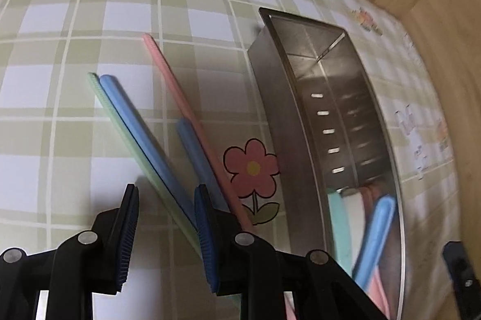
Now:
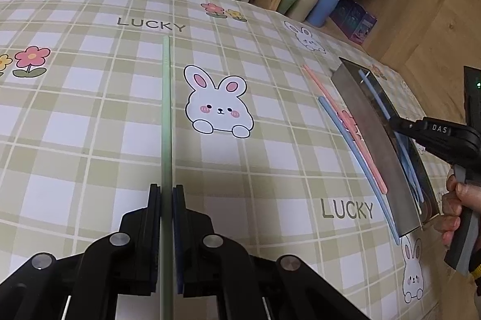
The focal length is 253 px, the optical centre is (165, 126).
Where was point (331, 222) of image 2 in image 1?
out of view
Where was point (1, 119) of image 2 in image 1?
out of view
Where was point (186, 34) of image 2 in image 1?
out of view
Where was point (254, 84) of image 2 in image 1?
[4, 125]
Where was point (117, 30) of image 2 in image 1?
out of view
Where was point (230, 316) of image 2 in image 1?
on the gripper
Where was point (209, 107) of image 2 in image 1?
out of view
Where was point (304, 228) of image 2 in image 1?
out of view
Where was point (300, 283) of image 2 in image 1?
on the gripper
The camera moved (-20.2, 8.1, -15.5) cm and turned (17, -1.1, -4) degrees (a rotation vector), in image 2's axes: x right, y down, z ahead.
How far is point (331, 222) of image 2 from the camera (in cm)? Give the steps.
In image 1: out of view, so can't triangulate
Estimated depth ≈ 18.7 cm
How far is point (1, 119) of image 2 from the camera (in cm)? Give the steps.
In image 1: out of view, so can't triangulate
Estimated depth ≈ 18.9 cm
